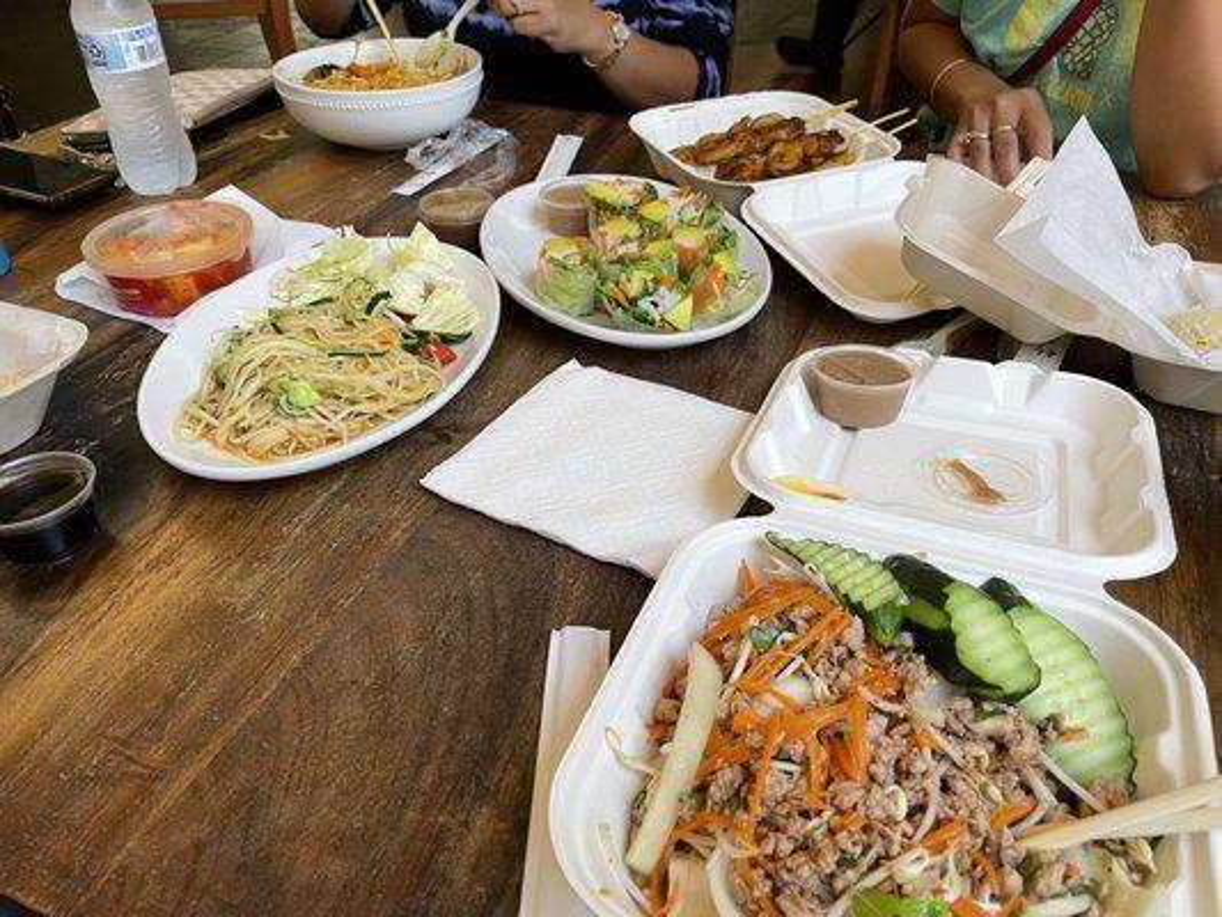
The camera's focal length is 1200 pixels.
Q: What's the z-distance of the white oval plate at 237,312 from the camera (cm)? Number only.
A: 80.1
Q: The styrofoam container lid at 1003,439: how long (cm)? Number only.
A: 24.3
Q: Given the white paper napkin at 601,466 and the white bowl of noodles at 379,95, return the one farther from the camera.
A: white bowl of noodles
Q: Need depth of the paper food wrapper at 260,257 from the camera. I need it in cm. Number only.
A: 90.5
